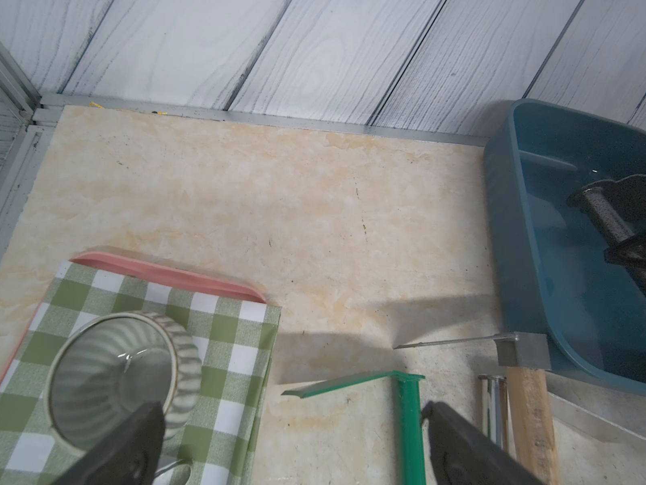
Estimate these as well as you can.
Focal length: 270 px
Before approaching the green checked cloth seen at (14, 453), the arm must first move 216 mm to the left and 140 mm down.
Only counting the approach direction, the ribbed bowl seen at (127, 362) is forward of the fingertip plane by 120 mm.
The range from the camera to the green checked cloth is 215 mm.
